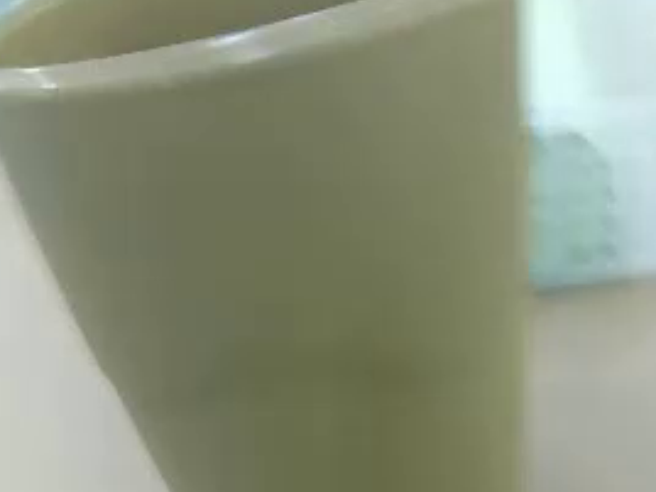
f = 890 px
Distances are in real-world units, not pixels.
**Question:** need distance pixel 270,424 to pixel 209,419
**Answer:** 0.4 inches.

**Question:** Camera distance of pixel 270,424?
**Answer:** 4.9 inches.

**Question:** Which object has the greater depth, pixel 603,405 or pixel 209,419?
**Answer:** Pixel 603,405.

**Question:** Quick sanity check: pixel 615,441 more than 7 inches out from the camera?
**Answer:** Yes.

